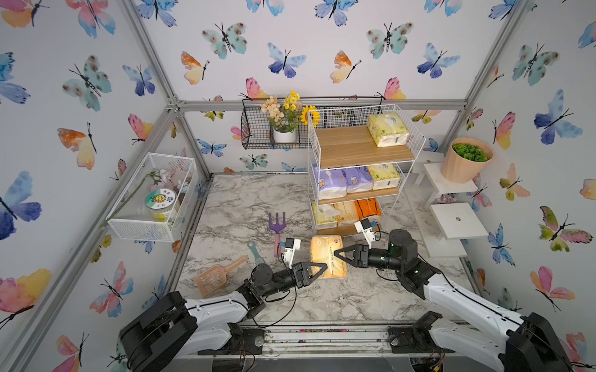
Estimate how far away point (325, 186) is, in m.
0.774
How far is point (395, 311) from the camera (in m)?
0.815
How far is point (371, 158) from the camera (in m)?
0.704
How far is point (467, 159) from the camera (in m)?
0.787
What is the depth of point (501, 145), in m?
0.807
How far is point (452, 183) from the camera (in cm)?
88.0
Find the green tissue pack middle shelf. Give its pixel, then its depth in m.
(387, 176), 0.802 m
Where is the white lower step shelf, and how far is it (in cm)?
(456, 221), 86.3 cm
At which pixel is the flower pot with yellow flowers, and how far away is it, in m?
(283, 116), 0.867 m
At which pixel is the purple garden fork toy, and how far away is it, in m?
(277, 227), 1.026 m
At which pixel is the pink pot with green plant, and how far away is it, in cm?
(465, 157), 79.2 cm
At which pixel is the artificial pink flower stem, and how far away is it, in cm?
(160, 178), 76.5 cm
